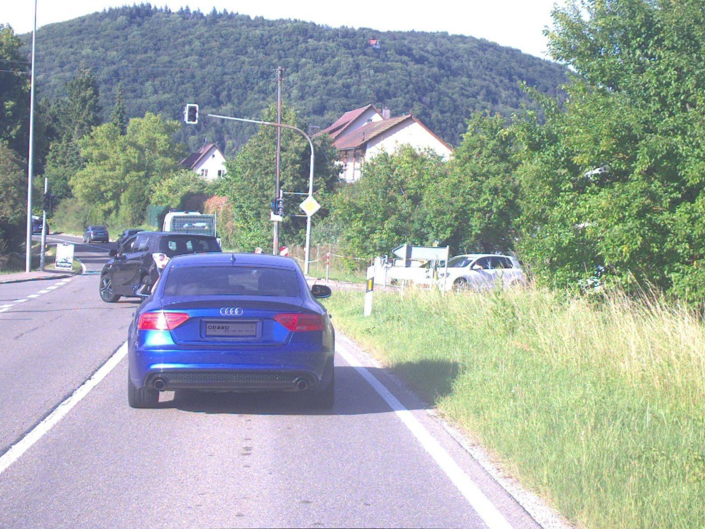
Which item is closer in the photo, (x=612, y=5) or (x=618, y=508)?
(x=618, y=508)

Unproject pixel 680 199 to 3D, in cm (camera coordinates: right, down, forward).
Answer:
(482, -95, 2224)

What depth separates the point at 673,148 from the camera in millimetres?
21926

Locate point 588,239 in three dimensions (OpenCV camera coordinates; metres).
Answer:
(3.58, -0.38, 22.91)

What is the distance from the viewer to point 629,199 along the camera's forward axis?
22532 mm

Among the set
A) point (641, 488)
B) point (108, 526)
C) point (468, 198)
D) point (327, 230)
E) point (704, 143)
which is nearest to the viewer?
point (108, 526)

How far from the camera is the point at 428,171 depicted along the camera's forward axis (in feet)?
223

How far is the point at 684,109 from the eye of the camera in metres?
23.7

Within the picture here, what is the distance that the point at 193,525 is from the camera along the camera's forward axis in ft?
26.0

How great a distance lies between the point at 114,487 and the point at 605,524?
3057 mm

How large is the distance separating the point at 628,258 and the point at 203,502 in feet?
46.1

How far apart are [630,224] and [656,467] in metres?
13.9

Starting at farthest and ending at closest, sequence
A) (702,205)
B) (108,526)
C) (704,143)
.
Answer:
1. (702,205)
2. (704,143)
3. (108,526)

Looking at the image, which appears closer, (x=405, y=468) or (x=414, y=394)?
(x=405, y=468)

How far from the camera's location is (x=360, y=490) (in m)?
9.26

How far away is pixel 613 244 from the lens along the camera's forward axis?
22052 mm

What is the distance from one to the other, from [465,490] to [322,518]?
1212 millimetres

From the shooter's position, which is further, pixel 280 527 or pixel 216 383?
pixel 216 383

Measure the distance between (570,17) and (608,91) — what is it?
2.11 meters

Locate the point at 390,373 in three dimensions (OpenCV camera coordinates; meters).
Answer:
(0.44, 1.25, 17.44)

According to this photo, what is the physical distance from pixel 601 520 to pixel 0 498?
11.3 feet

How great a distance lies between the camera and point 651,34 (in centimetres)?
2327

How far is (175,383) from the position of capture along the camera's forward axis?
1246cm
